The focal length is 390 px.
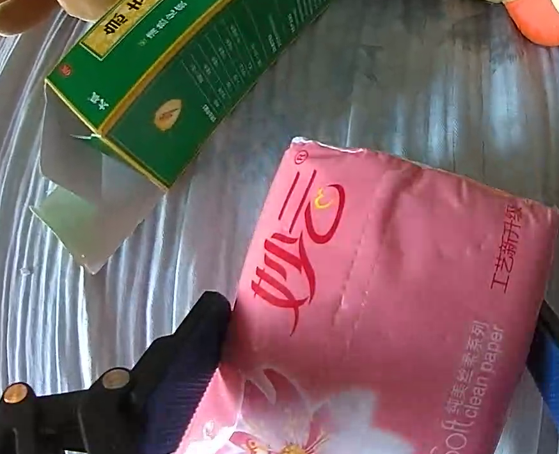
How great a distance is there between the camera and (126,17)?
15.7 centimetres

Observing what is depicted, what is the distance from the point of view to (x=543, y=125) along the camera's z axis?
16.8 centimetres

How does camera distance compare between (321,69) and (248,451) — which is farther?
(321,69)

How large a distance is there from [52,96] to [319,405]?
169 mm

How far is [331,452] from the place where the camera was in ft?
0.301

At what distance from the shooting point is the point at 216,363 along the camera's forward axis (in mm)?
108

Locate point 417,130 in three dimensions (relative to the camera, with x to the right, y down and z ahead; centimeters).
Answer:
(6.7, -4.7, 17.9)

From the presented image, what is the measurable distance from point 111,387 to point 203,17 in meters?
0.141

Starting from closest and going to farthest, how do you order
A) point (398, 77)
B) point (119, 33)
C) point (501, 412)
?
point (501, 412), point (119, 33), point (398, 77)

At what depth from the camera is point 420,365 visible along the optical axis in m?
0.089

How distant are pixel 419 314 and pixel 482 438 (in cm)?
3.9

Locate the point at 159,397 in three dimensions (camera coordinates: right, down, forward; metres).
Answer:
(-0.028, 0.038, 0.079)

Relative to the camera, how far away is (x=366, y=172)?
0.338ft

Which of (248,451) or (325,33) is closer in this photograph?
(248,451)

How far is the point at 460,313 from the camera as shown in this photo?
0.290 ft

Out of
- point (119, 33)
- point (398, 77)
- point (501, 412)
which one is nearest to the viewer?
point (501, 412)

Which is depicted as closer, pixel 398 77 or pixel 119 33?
pixel 119 33

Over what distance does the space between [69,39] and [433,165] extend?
263mm

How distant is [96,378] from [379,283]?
0.522ft

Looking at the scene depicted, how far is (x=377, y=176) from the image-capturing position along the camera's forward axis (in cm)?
10.2

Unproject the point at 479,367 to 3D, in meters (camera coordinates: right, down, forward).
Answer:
(0.048, 0.037, 0.085)

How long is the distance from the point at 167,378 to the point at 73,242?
13.6 centimetres

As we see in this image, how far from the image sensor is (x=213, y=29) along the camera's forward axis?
0.505 ft
